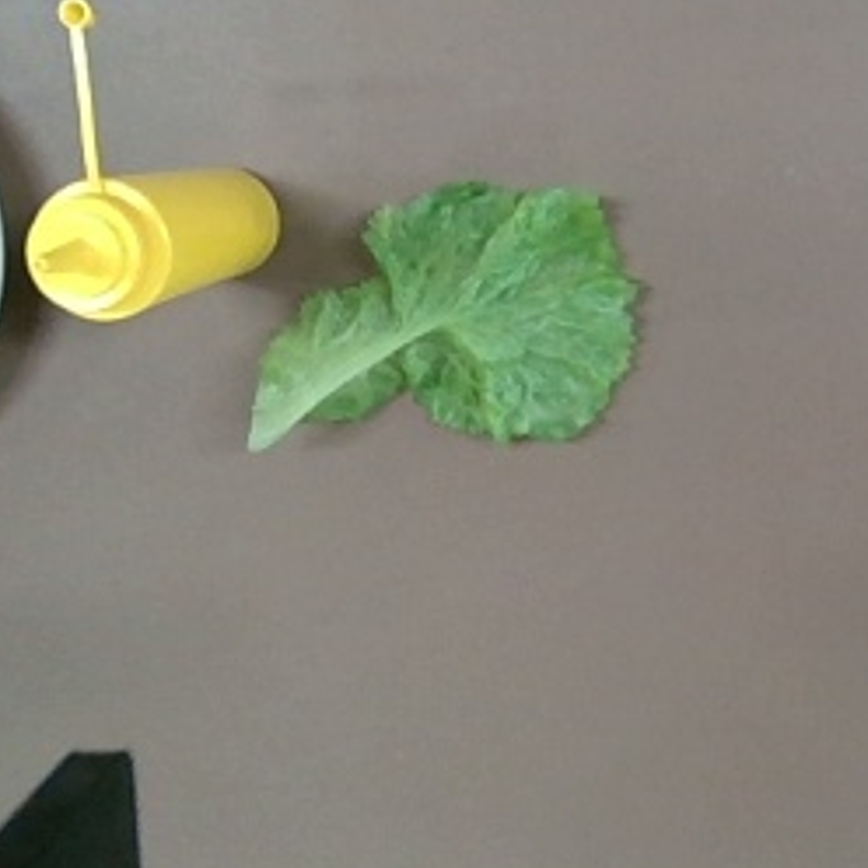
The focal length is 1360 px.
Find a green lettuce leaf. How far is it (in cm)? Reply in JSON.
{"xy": [484, 316], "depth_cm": 57.0}
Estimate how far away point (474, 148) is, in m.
0.582
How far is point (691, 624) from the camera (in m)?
0.604
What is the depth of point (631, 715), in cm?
61.0
